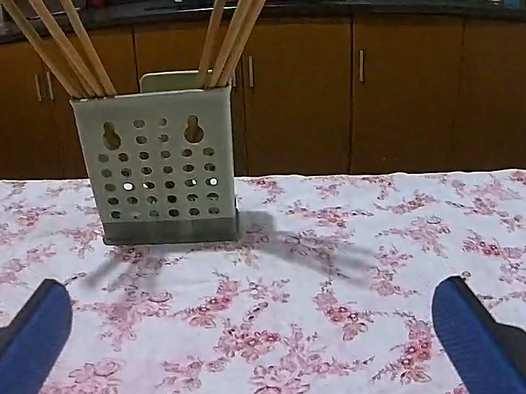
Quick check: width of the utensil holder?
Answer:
Around 127 millimetres across.
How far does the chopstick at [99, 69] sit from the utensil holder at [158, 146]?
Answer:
I'd say 79 millimetres.
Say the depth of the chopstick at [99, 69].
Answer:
Depth: 318 millimetres.
